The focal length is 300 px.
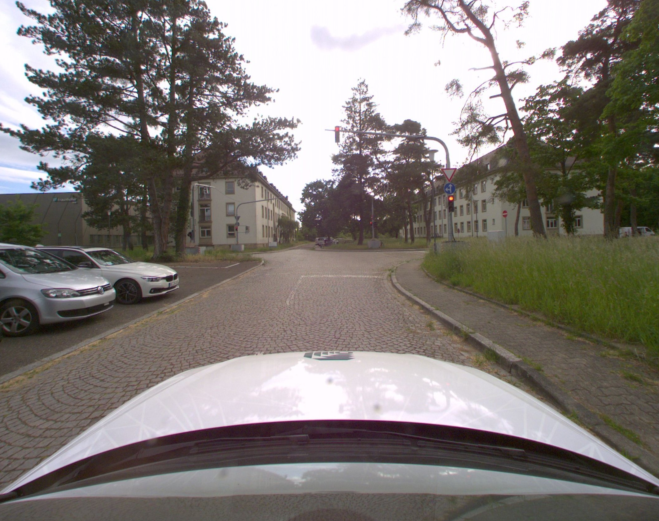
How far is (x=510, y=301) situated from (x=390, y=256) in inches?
740

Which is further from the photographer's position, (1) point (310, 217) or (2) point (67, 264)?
(1) point (310, 217)

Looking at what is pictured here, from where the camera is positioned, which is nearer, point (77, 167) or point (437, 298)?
point (437, 298)

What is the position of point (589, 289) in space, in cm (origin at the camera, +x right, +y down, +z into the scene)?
(381, 40, 452)

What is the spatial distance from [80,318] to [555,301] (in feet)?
27.6

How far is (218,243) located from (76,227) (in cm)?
2340

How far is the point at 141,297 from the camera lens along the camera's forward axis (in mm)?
7682

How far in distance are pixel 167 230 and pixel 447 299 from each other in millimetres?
20008

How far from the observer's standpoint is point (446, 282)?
892 centimetres

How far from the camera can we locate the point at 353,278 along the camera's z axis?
38.3 feet

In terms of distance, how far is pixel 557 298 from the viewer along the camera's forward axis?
16.8 feet

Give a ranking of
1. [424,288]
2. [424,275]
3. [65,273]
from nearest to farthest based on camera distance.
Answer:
1. [65,273]
2. [424,288]
3. [424,275]

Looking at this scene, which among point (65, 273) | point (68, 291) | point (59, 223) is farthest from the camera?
point (59, 223)

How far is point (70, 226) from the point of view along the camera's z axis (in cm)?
4787

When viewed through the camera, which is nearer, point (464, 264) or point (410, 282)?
point (464, 264)

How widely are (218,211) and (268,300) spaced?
146 feet

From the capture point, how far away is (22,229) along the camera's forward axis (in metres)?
34.6

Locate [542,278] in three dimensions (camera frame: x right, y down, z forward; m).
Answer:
(4.11, 0.32, 5.92)

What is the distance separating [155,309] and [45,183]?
15.8 metres

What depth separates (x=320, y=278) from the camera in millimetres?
11781

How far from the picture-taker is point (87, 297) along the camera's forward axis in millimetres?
5713

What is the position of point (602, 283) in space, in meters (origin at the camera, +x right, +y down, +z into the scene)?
(4.19, 0.34, 4.74)

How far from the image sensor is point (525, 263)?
6.73 meters
